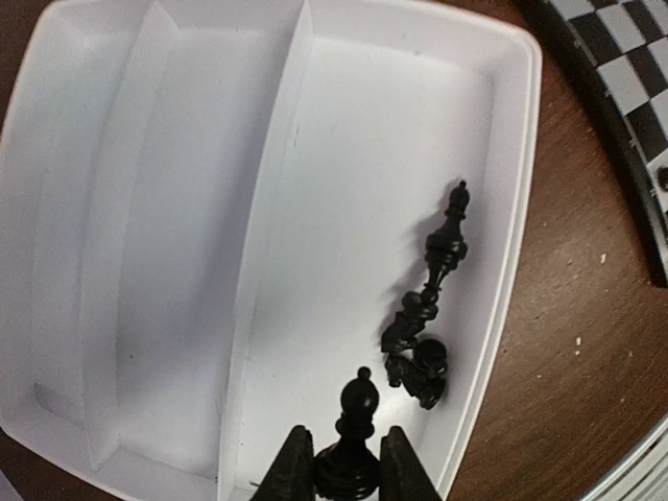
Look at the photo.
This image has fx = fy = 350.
Q1. Estimate the camera's range to the surface at 143,328. A rough figure will do.
A1. 0.17 m

Q2. How far into the scene is the surface at 200,287, counting from the camera? A rough figure will do.
A2. 0.17 m

Q3. Please give distance of the surface at 231,419 from the surface at 539,485. A rough figure will do.
A3. 0.20 m

Q4. How far from the camera would you say the surface at 231,419 is? A rough figure will do.
A4. 0.16 m

Q5. Looking at this photo, what's the depth of the surface at 539,485? A rough figure will do.
A5. 0.18 m

